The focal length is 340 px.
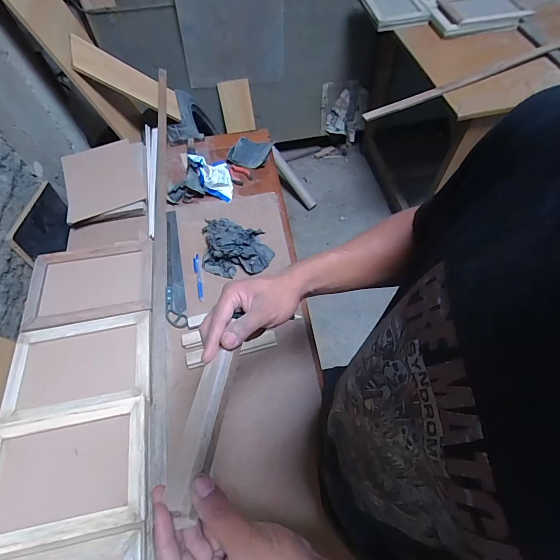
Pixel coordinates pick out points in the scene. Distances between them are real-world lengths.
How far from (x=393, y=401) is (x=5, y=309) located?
1.207 m

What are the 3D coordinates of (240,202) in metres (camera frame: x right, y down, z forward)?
(-0.114, -0.225, 0.982)

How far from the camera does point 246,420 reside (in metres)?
0.677

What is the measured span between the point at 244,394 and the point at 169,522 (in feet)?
1.519

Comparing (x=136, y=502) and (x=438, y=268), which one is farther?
(x=136, y=502)

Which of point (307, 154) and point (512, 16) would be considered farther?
point (307, 154)

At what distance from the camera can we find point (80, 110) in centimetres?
143.9

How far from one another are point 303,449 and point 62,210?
1286 mm

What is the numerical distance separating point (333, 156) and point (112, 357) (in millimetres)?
1885

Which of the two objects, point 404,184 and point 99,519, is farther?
point 404,184

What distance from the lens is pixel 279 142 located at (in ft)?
6.744

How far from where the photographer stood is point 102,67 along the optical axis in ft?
3.592

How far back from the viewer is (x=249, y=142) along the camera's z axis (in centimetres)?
109.7

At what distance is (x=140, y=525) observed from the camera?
571 millimetres

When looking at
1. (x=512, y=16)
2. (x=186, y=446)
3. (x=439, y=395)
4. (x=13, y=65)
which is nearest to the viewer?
(x=439, y=395)

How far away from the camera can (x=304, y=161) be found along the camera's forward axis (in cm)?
213.1

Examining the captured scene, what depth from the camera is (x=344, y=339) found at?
1577mm

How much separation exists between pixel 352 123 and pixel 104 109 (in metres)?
1.425

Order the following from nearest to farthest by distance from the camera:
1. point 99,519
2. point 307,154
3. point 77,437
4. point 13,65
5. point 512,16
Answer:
point 99,519 → point 77,437 → point 13,65 → point 512,16 → point 307,154

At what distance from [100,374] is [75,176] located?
0.568 meters

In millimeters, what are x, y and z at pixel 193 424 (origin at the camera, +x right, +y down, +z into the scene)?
(-81, 135, 316)

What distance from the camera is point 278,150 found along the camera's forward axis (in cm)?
204.3

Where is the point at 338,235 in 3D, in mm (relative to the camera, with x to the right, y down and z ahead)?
(322, -248, 1873)
